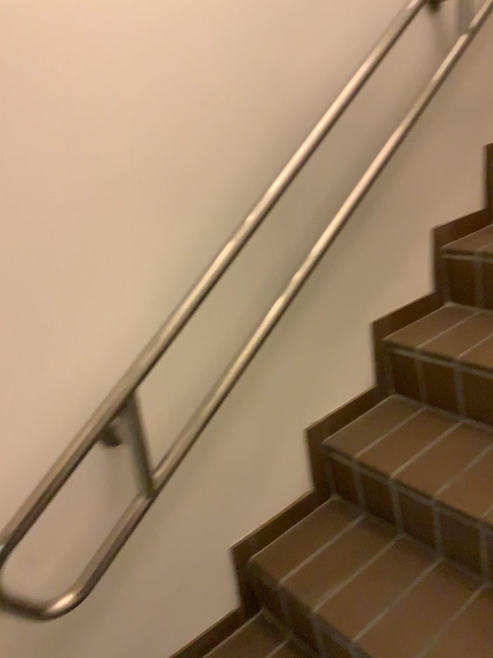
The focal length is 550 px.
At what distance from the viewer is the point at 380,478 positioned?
1244 mm

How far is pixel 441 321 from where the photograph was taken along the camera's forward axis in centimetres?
154

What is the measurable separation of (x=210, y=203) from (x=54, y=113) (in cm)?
33

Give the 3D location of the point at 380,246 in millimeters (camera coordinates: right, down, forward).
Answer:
(356, -198, 1454)

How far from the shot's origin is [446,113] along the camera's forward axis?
1.54 metres

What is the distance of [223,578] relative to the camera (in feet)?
4.26

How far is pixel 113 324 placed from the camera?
979 millimetres

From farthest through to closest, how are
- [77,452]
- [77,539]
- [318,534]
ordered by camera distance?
[318,534]
[77,539]
[77,452]

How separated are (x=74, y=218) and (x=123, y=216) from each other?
3.4 inches

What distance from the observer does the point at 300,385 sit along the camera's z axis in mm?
1354

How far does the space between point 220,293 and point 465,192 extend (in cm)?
95

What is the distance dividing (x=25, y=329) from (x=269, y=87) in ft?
2.17

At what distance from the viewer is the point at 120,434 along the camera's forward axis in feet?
3.33

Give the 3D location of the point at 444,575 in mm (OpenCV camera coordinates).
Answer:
(427, 545, 1183)

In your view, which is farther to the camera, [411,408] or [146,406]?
[411,408]

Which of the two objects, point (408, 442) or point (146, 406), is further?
point (408, 442)

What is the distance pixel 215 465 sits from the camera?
120cm

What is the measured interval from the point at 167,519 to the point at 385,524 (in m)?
0.53

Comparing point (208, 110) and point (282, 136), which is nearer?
point (208, 110)

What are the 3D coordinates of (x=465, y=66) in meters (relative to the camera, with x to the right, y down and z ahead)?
(0.62, -0.72, 1.55)

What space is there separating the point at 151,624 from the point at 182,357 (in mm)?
587

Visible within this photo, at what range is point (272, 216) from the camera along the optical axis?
1179 mm

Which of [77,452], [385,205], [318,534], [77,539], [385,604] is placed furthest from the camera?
[385,205]
